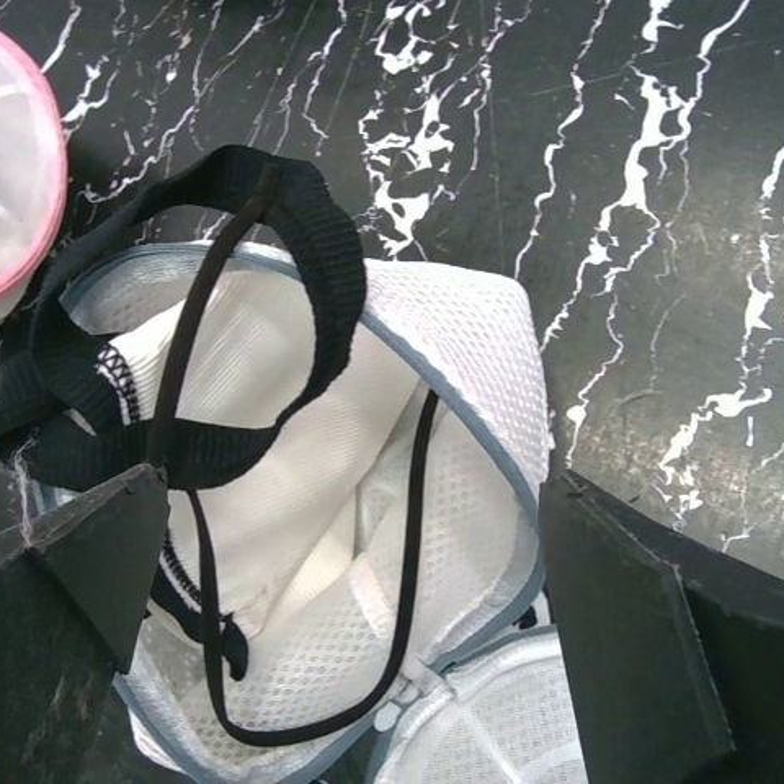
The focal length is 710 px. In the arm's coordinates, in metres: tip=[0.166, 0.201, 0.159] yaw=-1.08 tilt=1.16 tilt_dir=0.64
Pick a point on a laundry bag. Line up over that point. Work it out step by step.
Laundry bag: at (314, 376)
Going straight down, the gripper lands at: (455, 522)
Error right in the image ≈ -0.015 m
Error up in the image ≈ 0.029 m
Image right, in the arm's axes = (cos(yaw), sin(yaw)) = (cos(-1.08), sin(-1.08)) = (0.471, -0.882)
Image up, in the arm's axes = (-sin(yaw), cos(yaw)) = (0.882, 0.471)
Move = error right · image right + error up · image up = -0.015 · (0.471, -0.882) + 0.029 · (0.882, 0.471) = (0.019, 0.027) m
New position = tip + move = (0.166, 0.201) + (0.019, 0.027) = (0.185, 0.228) m
Distance to move = √(0.019² + 0.027²) = 0.033 m
Lined up before the move (within 0.02 m)? 0.033 ≥ 0.02, so no
